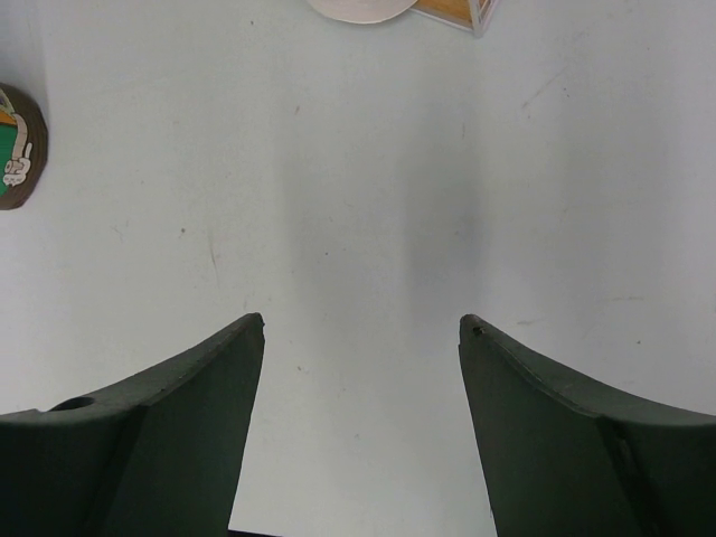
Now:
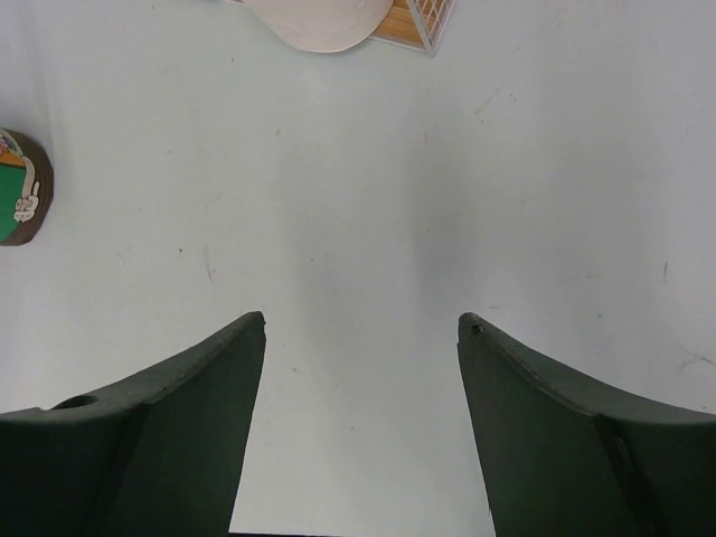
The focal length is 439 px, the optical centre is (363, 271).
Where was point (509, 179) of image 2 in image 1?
[554, 184]
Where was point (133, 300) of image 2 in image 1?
[130, 279]
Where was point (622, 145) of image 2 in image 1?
[687, 157]
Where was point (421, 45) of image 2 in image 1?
[468, 23]
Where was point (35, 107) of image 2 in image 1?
[30, 59]
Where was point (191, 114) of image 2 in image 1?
[203, 81]
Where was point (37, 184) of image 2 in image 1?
[29, 145]
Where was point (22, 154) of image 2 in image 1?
[14, 112]
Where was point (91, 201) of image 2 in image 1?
[88, 169]
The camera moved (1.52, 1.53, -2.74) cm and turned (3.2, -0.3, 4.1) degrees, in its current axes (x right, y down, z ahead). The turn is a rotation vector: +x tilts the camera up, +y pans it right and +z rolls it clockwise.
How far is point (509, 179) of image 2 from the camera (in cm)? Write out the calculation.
In image 1: (554, 184)
Lens distortion: small
Corrected for the turn = (554, 184) rotated by (-3.2, 0.3, -4.1) degrees = (549, 196)
Parallax in x = 549 − 509 = 40 px
Pixels from centre = 549 − 363 = 186 px
Depth = (focal length × move right − pixels from centre × move ahead) / parallax = (439 × 1.52 − 186 × (-2.74)) / 40 = (667.28 − (-509.64)) / 40 = 1176.92 / 40 = 29.4 cm
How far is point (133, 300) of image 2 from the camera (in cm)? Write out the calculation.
In image 1: (130, 279)
Lens distortion: small
Corrected for the turn = (130, 279) rotated by (-3.2, 0.3, -4.1) degrees = (134, 320)
Parallax in y = 320 − 300 = 20 px
Pixels from centre = 320 − 271 = 49 px
Depth = (focal length × move down − pixels from centre × move ahead) / parallax = (439 × 1.53 − 49 × (-2.74)) / 20 = (671.67 − (-134.26)) / 20 = 805.93 / 20 = 40.3 cm
